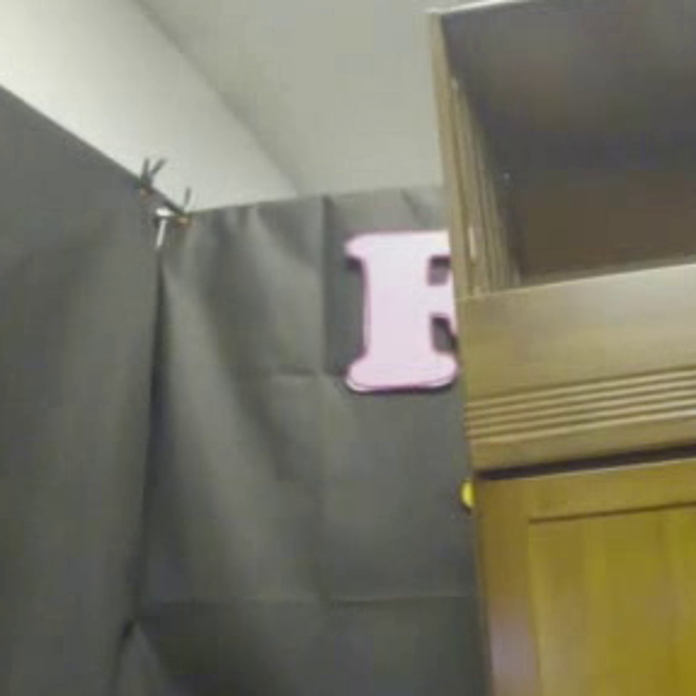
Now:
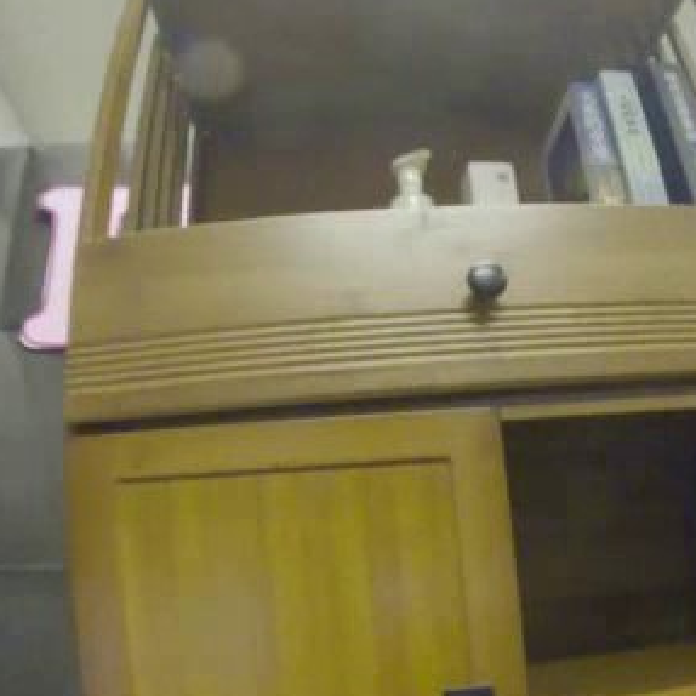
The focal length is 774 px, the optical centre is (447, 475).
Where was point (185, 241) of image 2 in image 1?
[558, 296]
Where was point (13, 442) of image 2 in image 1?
[350, 479]
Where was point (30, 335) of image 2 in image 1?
[357, 379]
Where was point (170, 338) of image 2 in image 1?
[562, 388]
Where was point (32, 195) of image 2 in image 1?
[337, 243]
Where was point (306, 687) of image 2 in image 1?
out of view
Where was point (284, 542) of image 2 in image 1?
[671, 576]
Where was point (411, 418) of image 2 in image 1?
out of view
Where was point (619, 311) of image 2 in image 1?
out of view
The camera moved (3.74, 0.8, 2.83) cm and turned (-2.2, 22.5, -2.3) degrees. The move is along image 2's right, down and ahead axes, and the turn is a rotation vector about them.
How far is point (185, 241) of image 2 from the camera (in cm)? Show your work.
Match in image 1: (558, 296)
Lens distortion: too large to triangulate
Depth by eye ≈ 38.3 cm
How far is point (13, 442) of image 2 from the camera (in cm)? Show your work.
Match in image 1: (350, 479)
Lens distortion: too large to triangulate
Depth by eye ≈ 75.9 cm
